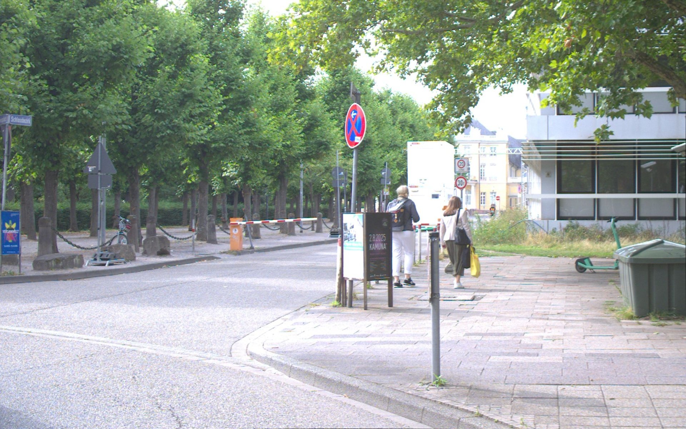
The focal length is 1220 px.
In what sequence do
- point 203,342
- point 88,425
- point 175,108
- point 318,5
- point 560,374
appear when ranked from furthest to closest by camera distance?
point 175,108 > point 318,5 > point 203,342 > point 560,374 > point 88,425

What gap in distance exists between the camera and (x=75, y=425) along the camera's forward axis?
8132 millimetres

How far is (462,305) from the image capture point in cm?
1684

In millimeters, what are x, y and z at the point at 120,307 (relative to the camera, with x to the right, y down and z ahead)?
(-3137, 1381, 17453)

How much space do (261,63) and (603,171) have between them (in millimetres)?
12913

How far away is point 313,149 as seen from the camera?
58.2 metres

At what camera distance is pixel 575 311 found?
52.3 ft

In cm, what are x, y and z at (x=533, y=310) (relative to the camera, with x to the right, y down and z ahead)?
(254, 131, 1611)

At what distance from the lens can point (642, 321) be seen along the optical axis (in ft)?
46.0

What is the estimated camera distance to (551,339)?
12.3m

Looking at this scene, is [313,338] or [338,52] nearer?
[313,338]

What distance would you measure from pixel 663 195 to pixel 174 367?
33.9 m

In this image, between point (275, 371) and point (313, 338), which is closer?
point (275, 371)

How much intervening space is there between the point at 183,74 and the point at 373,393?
103 feet

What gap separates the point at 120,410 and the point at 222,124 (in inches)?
1330

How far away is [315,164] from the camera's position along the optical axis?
6716 centimetres

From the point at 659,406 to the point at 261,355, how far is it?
4292mm

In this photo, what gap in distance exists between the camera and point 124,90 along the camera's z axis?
33873mm

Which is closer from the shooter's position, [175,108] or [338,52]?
[338,52]

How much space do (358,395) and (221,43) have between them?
38.2 meters

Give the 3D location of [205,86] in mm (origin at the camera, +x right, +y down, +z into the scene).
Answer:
(-4297, -3910, 38979)

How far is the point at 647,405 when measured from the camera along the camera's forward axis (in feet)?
26.5

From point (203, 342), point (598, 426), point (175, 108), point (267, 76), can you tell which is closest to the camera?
point (598, 426)
